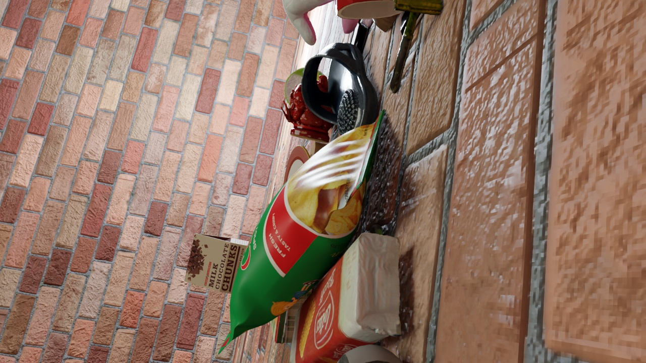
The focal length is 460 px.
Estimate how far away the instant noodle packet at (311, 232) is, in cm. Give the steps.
Edges: (376, 140), (219, 352)
True size ≈ 28.4 cm
Size in pixels = √((376 − 219)² + (352 − 140)²) = 264 px
Depth = focal length × true size / size in pixels = 460 × 28.4 / 264 = 49.5 cm
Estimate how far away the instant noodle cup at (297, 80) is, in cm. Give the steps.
Edges: (285, 101), (319, 71)
True size ≈ 10.1 cm
Size in pixels = √((319 − 285)² + (101 − 71)²) = 45 px
Depth = focal length × true size / size in pixels = 460 × 10.1 / 45 = 103.2 cm
